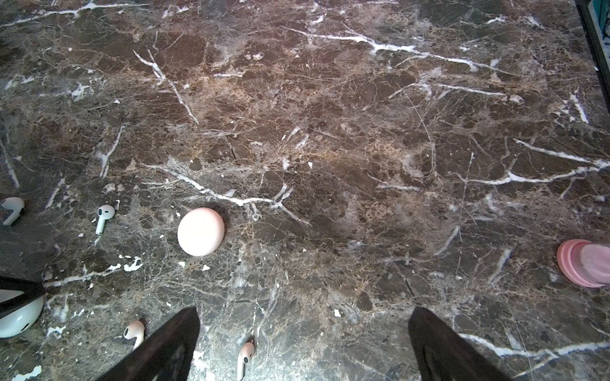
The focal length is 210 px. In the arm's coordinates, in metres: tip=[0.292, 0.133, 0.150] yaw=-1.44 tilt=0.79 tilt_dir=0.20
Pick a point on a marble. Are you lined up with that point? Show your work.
Marble: at (388, 139)
Spot straight below the gripper: (309, 292)
Offset right in the image ≈ 0.102 m
Offset up in the image ≈ 0.166 m
Image right, in the arm's axes = (cos(yaw), sin(yaw)) = (cos(-1.44), sin(-1.44)) = (0.130, -0.991)
Image up, in the arm's axes = (-sin(yaw), cos(yaw)) = (0.991, 0.130)
Move = offset right * image right + offset up * image up = 0.102 * (0.130, -0.991) + 0.166 * (0.991, 0.130) = (0.178, -0.080) m
Target = tip + move = (0.292, 0.133) + (0.178, -0.080) = (0.470, 0.053) m
Distance to move = sqrt(0.178^2 + (-0.080)^2) = 0.195 m
Lined up (within 0.02 m)? 0.195 >= 0.02, so no
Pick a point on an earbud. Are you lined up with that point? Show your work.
Earbud: at (106, 210)
Spot straight below the gripper: (309, 292)
Offset right in the image ≈ -0.236 m
Offset up in the image ≈ 0.085 m
Image right, in the arm's axes = (cos(yaw), sin(yaw)) = (cos(-1.44), sin(-1.44)) = (0.130, -0.991)
Image up, in the arm's axes = (-sin(yaw), cos(yaw)) = (0.991, 0.130)
Move = offset right * image right + offset up * image up = -0.236 * (0.130, -0.991) + 0.085 * (0.991, 0.130) = (0.054, 0.245) m
Target = tip + move = (0.292, 0.133) + (0.054, 0.245) = (0.346, 0.378) m
Distance to move = sqrt(0.054^2 + 0.245^2) = 0.251 m
Lined up (within 0.02 m)? 0.251 >= 0.02, so no
